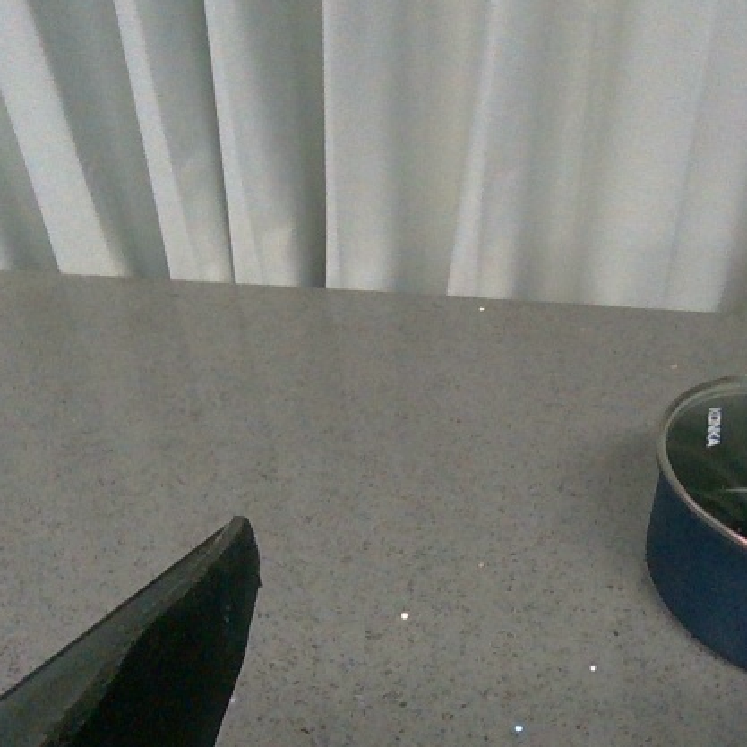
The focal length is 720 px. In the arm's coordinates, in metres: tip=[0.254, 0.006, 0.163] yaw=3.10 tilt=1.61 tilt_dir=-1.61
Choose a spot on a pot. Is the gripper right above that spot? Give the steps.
Pot: at (742, 575)
Where the gripper would land: below the image
Error right in the image ≈ 0.123 m
Error up in the image ≈ 0.174 m
Image right, in the arm's axes = (cos(yaw), sin(yaw)) = (cos(3.10), sin(3.10)) = (-0.999, 0.042)
Image up, in the arm's axes = (-sin(yaw), cos(yaw)) = (-0.042, -0.999)
Move = error right × image right + error up × image up = 0.123 × (-0.999, 0.042) + 0.174 × (-0.042, -0.999) = (-0.130, -0.169) m
Target = tip + move = (0.254, 0.006) + (-0.130, -0.169) = (0.124, -0.163) m
Distance to move = √((-0.130)² + (-0.169)²) = 0.213 m
Lined up (within 0.02 m)? 0.213 ≥ 0.02, so no
